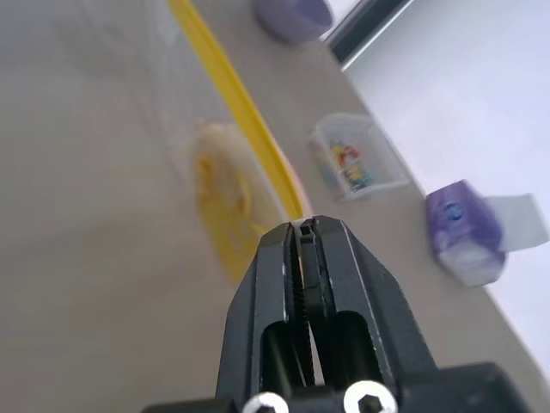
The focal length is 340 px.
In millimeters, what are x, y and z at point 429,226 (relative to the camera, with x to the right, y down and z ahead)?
(236, 29, 506)

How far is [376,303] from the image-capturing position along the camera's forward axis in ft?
0.20

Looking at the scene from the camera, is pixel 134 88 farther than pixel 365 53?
No

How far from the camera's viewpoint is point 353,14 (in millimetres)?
782

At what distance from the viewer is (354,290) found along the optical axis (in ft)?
0.21

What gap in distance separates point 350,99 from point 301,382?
0.59 meters

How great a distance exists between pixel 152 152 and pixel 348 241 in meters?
0.23

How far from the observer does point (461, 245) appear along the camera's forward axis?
464mm

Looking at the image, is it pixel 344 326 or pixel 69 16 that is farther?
pixel 69 16

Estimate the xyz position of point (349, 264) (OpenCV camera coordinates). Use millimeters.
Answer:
(16, 12, 70)

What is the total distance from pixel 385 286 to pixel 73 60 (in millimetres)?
295

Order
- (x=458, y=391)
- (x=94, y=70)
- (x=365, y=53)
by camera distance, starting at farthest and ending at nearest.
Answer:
1. (x=365, y=53)
2. (x=94, y=70)
3. (x=458, y=391)

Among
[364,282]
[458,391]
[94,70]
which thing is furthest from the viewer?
[94,70]

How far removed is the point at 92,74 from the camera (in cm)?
26.8

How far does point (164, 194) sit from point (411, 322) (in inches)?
8.79

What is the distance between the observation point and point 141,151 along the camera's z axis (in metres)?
0.26

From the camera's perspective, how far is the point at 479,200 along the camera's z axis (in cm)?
50.4

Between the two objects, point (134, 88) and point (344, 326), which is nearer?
point (344, 326)

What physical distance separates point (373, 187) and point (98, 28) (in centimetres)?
35.5

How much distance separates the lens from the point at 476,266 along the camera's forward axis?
0.47 meters

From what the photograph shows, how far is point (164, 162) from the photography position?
0.881 feet

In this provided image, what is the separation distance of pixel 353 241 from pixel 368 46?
2.781 ft

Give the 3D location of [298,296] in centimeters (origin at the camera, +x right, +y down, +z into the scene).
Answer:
(0.6, 1.9, 7.1)
